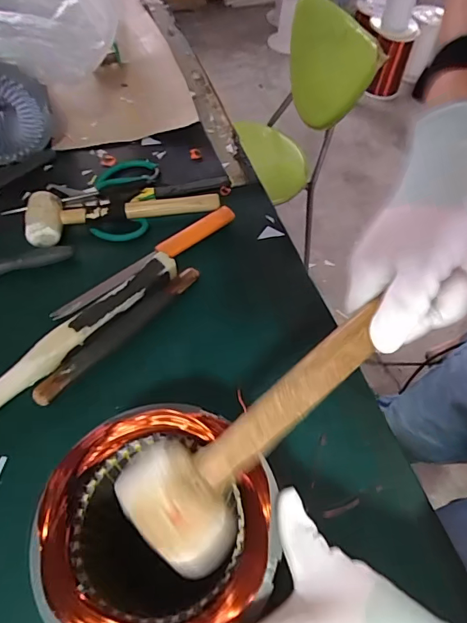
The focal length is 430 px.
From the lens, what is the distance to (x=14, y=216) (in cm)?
62.0

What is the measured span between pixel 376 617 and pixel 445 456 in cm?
51.2

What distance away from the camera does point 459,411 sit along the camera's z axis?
1.906 feet

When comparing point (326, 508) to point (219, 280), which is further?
point (219, 280)

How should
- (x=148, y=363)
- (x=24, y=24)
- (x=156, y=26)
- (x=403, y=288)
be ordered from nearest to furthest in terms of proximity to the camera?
(x=403, y=288) < (x=148, y=363) < (x=24, y=24) < (x=156, y=26)

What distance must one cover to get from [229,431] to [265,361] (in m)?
0.246

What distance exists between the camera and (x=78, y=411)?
0.466 meters

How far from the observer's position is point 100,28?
0.751 m

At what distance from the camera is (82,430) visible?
46.2 centimetres

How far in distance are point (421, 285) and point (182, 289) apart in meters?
0.346

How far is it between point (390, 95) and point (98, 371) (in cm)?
251.4

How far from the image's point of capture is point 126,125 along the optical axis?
2.535ft

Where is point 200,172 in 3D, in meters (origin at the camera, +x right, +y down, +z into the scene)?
(-0.052, -0.223, 0.686)

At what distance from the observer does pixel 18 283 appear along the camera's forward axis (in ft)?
1.843

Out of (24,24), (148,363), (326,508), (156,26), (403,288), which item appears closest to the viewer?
(403,288)

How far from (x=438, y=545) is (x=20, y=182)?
72.6 centimetres

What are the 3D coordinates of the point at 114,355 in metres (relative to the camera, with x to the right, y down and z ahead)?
(-0.133, 0.049, 0.488)

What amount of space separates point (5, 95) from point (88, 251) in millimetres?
269

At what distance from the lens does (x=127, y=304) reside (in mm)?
510

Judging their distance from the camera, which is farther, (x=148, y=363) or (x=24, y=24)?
(x=24, y=24)

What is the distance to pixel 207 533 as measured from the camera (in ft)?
0.747

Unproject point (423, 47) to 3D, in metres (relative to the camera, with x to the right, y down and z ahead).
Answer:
(1.040, -1.442, 2.294)

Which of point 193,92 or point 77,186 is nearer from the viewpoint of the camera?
point 77,186
